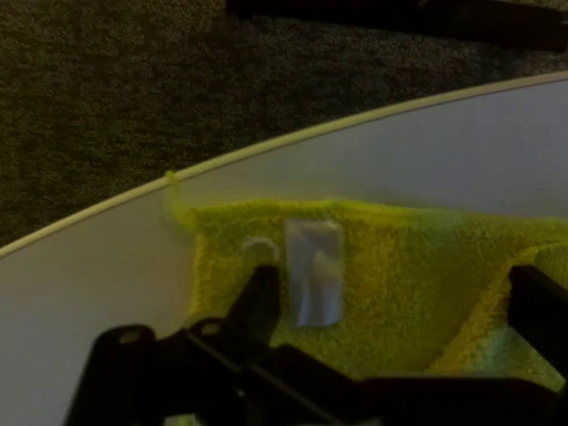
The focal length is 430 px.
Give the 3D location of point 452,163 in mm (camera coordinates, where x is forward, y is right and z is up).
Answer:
(145, 58, 17)

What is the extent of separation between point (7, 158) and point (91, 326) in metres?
0.895

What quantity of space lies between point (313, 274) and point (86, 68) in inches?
34.31

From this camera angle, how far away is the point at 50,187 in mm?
910

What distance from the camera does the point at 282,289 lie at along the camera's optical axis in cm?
14.9

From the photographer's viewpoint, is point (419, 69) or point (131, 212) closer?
point (131, 212)

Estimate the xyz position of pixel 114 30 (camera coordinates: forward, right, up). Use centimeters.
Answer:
(84.9, -32.1, 34.8)

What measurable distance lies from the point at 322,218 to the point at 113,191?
33.37 inches

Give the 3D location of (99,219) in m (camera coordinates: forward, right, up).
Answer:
(0.151, -0.062, -0.002)

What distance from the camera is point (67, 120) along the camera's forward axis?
0.884 m

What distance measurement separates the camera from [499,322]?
0.145 m

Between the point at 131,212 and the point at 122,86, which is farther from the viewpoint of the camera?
the point at 122,86

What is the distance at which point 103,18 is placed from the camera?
0.845 m

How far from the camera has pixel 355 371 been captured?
153 millimetres

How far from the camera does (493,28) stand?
806mm

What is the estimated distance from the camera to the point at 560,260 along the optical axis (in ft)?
0.476

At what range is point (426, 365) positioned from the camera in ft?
0.500

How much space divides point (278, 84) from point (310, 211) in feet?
2.500

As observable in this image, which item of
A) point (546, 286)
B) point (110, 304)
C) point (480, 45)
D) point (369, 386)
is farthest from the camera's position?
point (480, 45)

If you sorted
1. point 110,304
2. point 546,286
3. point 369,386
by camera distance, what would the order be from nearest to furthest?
point 369,386 < point 546,286 < point 110,304

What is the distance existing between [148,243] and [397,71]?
79.8 centimetres

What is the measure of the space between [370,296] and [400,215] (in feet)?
0.098
